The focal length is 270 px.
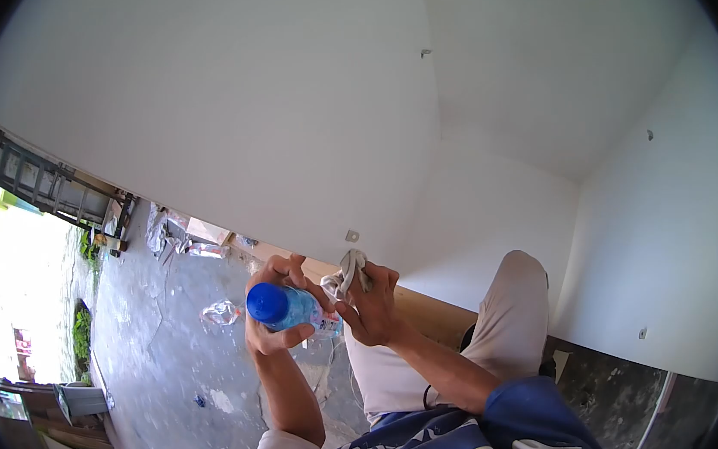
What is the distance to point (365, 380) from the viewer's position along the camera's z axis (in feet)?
1.82

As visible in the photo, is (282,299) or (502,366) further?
(502,366)

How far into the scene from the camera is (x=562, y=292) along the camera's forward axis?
53.4 centimetres

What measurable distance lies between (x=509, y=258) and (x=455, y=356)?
8.15 inches

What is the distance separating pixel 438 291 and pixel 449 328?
0.423 feet

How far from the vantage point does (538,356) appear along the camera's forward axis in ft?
1.19

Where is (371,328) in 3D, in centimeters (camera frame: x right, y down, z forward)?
(1.9, 15.5, 37.8)

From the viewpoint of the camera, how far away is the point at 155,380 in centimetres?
99.7

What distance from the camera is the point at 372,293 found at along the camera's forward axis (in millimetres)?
378

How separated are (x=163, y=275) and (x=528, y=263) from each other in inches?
61.16

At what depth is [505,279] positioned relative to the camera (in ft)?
1.39

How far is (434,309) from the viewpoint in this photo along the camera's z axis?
69.3cm

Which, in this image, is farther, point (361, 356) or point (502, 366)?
point (361, 356)

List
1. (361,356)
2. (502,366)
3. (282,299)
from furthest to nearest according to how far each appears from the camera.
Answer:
(361,356) → (502,366) → (282,299)

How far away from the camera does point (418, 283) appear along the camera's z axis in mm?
675

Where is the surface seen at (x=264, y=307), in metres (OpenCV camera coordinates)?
(-0.092, 0.081, 0.239)

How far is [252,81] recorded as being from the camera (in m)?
1.18

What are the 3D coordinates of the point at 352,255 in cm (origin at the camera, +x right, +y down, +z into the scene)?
(-0.9, 4.2, 36.1)

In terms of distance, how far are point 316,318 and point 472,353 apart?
1.058 ft

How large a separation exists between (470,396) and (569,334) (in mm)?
301

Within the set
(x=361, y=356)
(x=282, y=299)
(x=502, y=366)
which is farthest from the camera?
(x=361, y=356)

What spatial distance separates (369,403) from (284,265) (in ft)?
1.48
